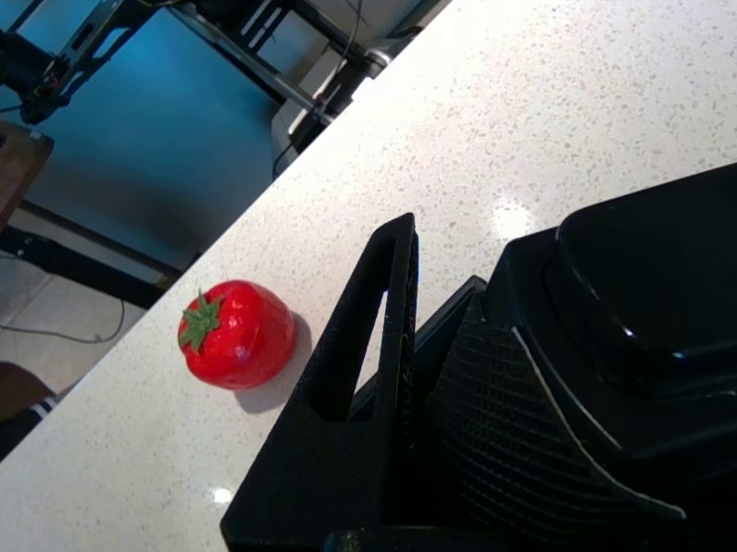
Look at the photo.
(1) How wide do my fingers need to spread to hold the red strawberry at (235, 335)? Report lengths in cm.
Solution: 8.1 cm
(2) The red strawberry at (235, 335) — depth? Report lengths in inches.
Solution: 15.9 in
